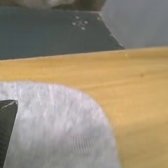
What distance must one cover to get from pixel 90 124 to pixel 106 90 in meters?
0.03

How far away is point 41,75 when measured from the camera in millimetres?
162

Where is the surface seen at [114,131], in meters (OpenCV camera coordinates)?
(0.020, 0.030, 0.160)

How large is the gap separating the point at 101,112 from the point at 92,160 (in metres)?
0.03

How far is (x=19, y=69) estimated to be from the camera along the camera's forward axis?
0.521ft

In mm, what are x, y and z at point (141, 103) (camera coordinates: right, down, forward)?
(40, 14, 177)

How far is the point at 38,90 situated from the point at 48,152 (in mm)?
37

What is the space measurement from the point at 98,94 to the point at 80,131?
31mm

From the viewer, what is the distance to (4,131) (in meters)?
0.09

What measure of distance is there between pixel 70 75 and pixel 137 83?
0.05m

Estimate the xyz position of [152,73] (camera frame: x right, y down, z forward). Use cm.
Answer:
(5.2, -0.8, 19.4)

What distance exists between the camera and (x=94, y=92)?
0.17 meters

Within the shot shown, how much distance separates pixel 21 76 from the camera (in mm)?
158

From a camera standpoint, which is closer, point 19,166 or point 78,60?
point 19,166

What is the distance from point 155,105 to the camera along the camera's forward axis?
0.18 m

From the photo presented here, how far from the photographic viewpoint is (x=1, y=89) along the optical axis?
0.14 metres

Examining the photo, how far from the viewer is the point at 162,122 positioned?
17.5 centimetres

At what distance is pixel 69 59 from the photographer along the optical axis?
175mm
